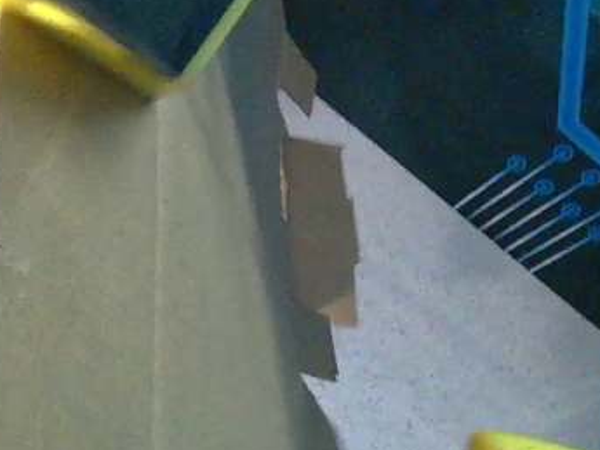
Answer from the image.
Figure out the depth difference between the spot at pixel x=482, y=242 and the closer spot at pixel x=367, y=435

203 mm

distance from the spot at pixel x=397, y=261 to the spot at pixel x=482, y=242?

135 mm

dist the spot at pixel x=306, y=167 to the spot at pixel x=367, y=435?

237 mm

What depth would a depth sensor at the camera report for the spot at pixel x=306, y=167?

618 mm

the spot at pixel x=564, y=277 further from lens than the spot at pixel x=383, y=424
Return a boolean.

true

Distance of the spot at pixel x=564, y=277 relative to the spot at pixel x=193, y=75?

696 mm

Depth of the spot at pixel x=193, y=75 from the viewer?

106 mm

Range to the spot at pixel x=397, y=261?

634 mm

